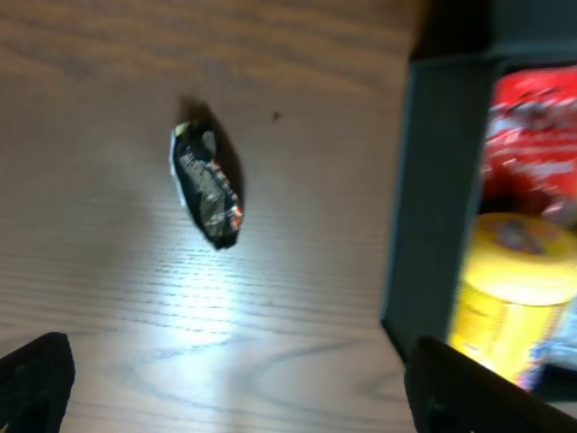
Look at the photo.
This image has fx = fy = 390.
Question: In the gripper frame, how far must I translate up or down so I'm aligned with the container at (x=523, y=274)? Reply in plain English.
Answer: The up/down move of the end effector in its own frame that lines it up with the container at (x=523, y=274) is 3 cm down.

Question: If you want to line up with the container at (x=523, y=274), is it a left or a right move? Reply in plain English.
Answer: With the gripper as reference, the container at (x=523, y=274) sits to the right.

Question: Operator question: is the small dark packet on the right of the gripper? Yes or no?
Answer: No

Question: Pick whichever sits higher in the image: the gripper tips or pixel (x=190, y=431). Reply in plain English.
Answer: The gripper tips are higher in the image.

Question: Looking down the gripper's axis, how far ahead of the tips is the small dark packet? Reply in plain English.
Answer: Ignoring sideways offset, the small dark packet is ahead of the fingertips along the gripper's pointing direction by 14 cm.

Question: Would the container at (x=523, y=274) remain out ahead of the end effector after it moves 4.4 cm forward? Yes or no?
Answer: Yes

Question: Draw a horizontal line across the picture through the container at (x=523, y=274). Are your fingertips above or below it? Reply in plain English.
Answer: In the picture, the fingertips are below the container at (x=523, y=274).

